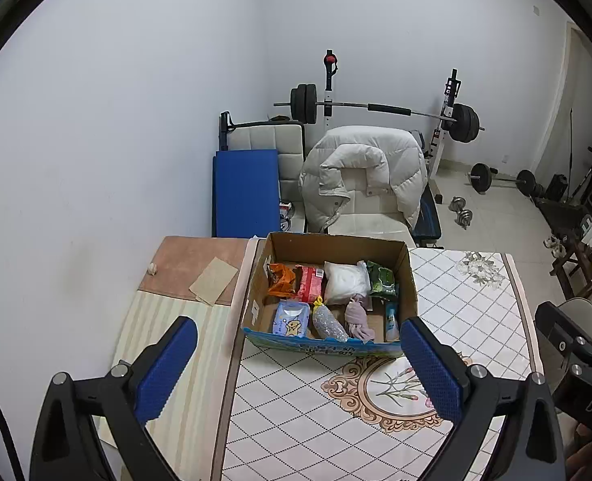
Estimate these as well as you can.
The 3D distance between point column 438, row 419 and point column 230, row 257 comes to 27 inches.
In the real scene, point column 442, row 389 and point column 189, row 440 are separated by 22 inches, point to point.
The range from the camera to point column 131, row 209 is 23 inches.
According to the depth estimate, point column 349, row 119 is 78 inches from the camera.
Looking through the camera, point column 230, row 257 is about 27 inches away.
